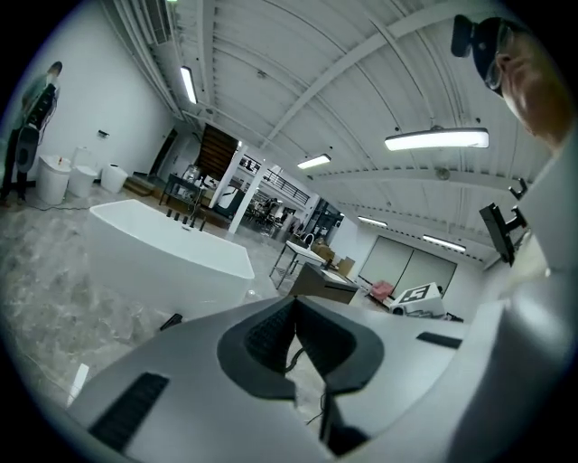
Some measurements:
The spot at column 202, row 200 vs the spot at column 255, row 297: is the first one farther from the camera? (yes/no)
Answer:
yes
What's the distance from my viewpoint to the spot at column 221, row 212 in meters? A rough figure will do.
Answer:
about 4.1 m
Less than 5 m from the camera: is that where the spot at column 255, row 122 is? (yes/no)
Answer:
yes
I want the depth gap: how far behind the spot at column 328, row 146 is the spot at column 250, row 158 in meters? A rough figure will do.
Answer:
about 1.5 m
What's the 3D distance the spot at column 328, row 146 to the spot at column 255, row 297 in meters? A rough figure will do.
Answer:
about 3.1 m
How far does the spot at column 202, row 200 sit from the spot at column 221, row 212 in meters? A rough figure will do.
Answer:
about 0.7 m
